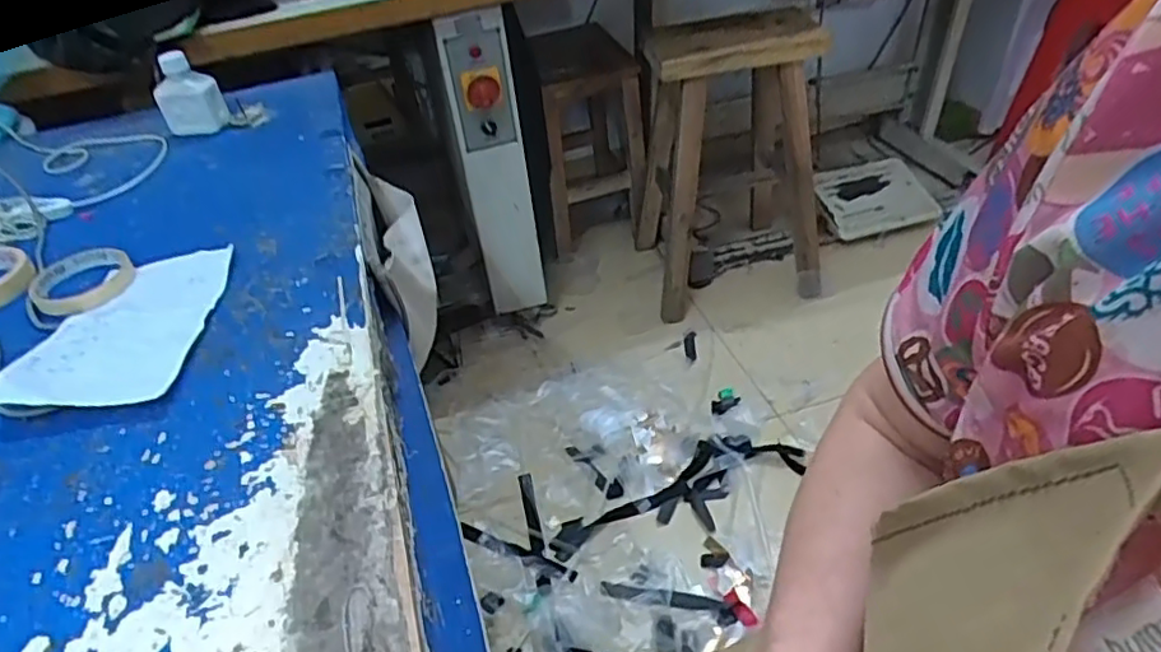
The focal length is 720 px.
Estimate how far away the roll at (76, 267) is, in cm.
65.3
